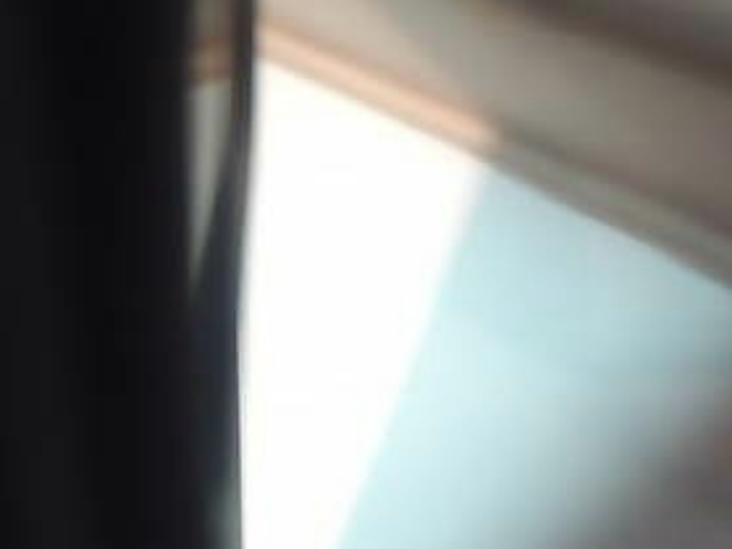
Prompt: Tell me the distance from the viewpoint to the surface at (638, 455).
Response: 14 centimeters

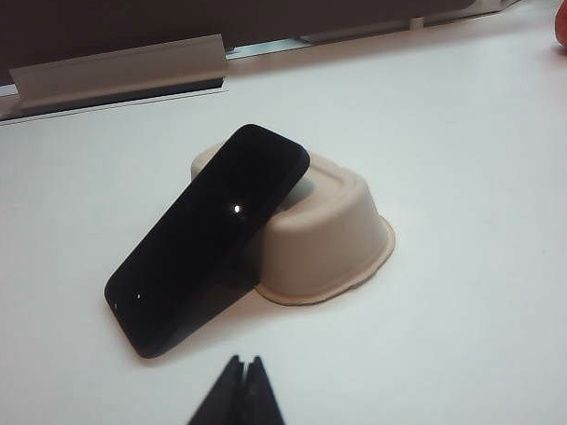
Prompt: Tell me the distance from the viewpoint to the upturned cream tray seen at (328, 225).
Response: 27 centimeters

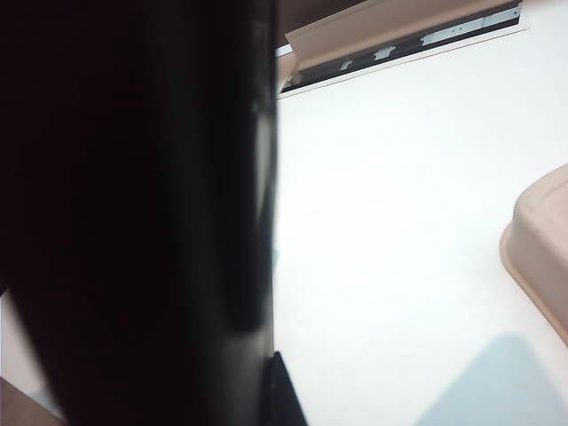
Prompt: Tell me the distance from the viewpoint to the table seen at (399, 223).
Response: 38 centimeters

